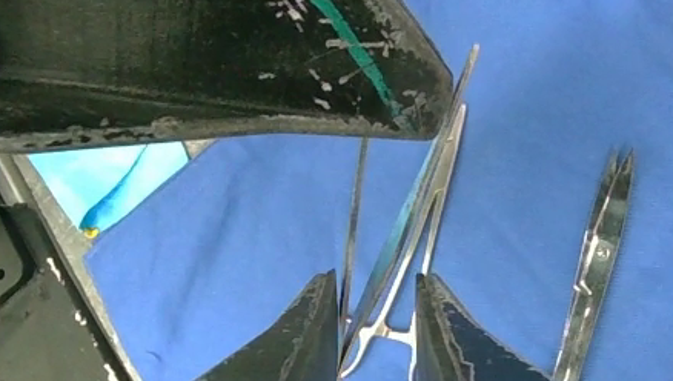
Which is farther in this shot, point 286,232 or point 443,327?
point 286,232

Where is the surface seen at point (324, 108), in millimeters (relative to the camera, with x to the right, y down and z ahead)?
(-2, -14, 113)

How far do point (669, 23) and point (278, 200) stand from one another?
0.197 meters

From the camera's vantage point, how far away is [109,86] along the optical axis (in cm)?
10.7

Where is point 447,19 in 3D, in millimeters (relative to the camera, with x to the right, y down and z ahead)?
(54, -82, 318)

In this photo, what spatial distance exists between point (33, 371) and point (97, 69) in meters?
0.306

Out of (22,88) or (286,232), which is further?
(286,232)

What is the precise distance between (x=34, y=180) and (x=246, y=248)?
138mm

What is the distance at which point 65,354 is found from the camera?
1.169 feet

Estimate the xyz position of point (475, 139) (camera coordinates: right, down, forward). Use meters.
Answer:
(0.065, -0.024, 0.306)

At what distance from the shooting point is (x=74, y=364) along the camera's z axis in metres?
0.353

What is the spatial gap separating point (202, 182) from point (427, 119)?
0.240 metres

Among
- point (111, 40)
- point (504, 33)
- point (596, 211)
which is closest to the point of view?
point (111, 40)

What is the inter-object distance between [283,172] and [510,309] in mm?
127

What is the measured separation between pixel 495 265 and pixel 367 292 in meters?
0.060

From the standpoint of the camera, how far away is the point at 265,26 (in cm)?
10.4

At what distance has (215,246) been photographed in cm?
33.5

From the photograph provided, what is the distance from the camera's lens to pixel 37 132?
0.098 metres

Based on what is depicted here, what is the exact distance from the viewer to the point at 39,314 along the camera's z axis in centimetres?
36.6

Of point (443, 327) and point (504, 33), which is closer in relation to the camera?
point (443, 327)

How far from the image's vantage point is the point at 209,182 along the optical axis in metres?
0.341

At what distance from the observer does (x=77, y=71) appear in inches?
4.12

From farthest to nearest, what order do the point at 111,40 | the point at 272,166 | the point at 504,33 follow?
the point at 272,166
the point at 504,33
the point at 111,40
